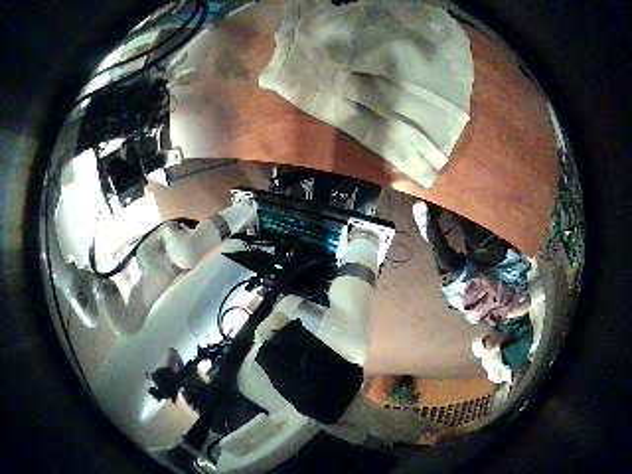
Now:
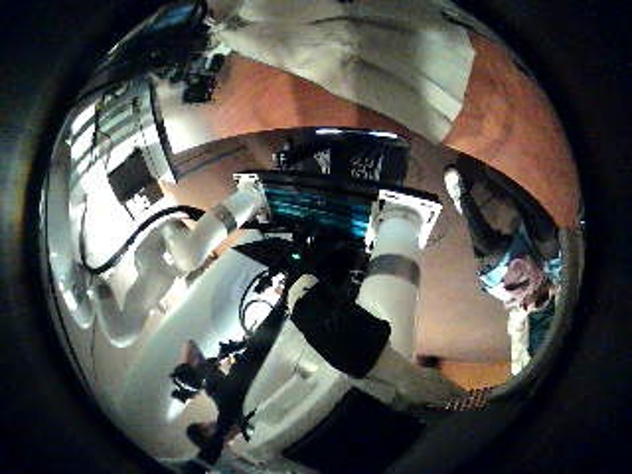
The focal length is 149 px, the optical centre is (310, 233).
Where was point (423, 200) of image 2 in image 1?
[381, 226]
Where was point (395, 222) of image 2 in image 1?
[360, 241]
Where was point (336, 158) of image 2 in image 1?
[318, 187]
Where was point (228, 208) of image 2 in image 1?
[225, 218]
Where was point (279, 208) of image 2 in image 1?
[266, 223]
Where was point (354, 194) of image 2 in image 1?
[329, 218]
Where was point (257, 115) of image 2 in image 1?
[263, 148]
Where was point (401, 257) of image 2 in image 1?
[360, 265]
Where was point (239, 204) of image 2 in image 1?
[234, 216]
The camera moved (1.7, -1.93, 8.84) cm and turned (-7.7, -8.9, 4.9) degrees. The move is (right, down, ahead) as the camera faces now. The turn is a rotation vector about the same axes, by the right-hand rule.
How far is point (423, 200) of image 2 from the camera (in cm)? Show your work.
Match in image 1: (381, 226)
Lens distortion: too large to triangulate
Depth ≈ 23.9 cm
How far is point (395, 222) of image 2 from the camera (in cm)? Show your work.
Match in image 1: (360, 241)
Lens distortion: too large to triangulate
Depth ≈ 27.2 cm
